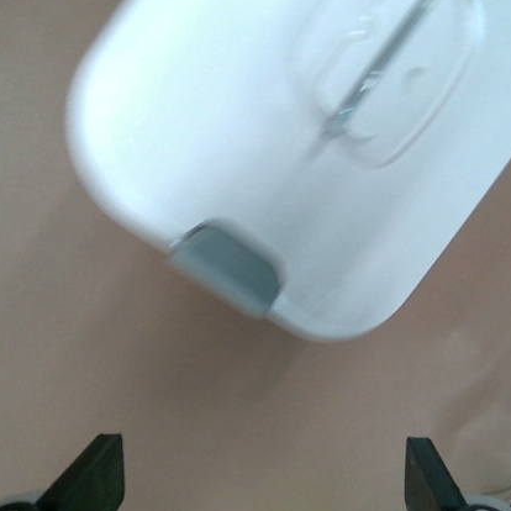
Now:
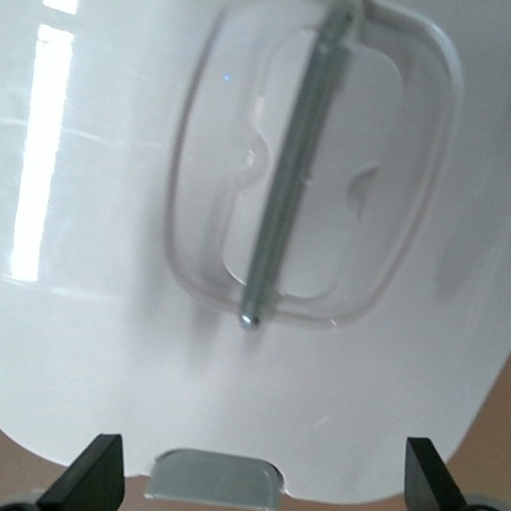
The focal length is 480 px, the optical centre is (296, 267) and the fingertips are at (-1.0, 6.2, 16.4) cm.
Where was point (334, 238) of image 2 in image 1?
[387, 102]
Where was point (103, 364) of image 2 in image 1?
[205, 119]
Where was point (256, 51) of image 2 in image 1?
out of view
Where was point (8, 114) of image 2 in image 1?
out of view
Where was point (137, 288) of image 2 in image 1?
[256, 74]
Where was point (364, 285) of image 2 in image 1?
[391, 145]
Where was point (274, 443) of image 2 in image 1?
[292, 246]
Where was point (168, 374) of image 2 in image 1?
[247, 150]
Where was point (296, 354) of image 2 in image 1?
[335, 176]
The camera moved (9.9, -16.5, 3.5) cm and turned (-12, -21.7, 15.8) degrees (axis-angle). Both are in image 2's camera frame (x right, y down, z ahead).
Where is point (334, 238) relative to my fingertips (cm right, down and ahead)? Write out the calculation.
In image 1: (387, 102)
Lens distortion: small
With the camera's turn undone = (387, 102) rotated by (12, 21.7, -15.8) degrees = (541, -112)
Parallax in y = -112 - 238 = -350 px
Pixels from centre = -112 - 267 = -379 px
Depth = (focal length * move down - pixels from centre * move ahead) / parallax = (480 * (-16.5) - (-379) * 3.5) / (-350) = (-7920 - (-1326.5)) / (-350) = -6593.5 / (-350) = 18.8 cm
Right of the camera = (x - centre x) * depth / focal length = (334 - 296) * 18.8 / 480 = 1.5 cm
Down from the camera = (y - centre y) * depth / focal length = (238 - 267) * 18.8 / 480 = -1.1 cm
From the fingertips = (right, down, depth) - fingertips = (1.5, -1.1, 18.8) - (-1.0, 6.2, 16.4) = (2.5, -7.3, 2.4) cm
Would the fingertips close on that exact spot? no
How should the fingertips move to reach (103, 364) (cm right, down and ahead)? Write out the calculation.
In image 1: (205, 119)
Lens distortion: small
With the camera's turn undone = (205, 119) rotated by (12, 21.7, -15.8) degrees = (333, 11)
Parallax in y = 11 - 364 = -353 px
Pixels from centre = 11 - 267 = -256 px
Depth = (focal length * move down - pixels from centre * move ahead) / parallax = (480 * (-16.5) - (-256) * 3.5) / (-353) = (-7920 - (-896)) / (-353) = -7024 / (-353) = 19.9 cm
Right of the camera = (x - centre x) * depth / focal length = (103 - 296) * 19.9 / 480 = -8.0 cm
Down from the camera = (y - centre y) * depth / focal length = (364 - 267) * 19.9 / 480 = 4.0 cm
From the fingertips = (right, down, depth) - fingertips = (-8.0, 4.0, 19.9) - (-1.0, 6.2, 16.4) = (-7.0, -2.2, 3.5) cm
Would the fingertips close on that exact spot? no
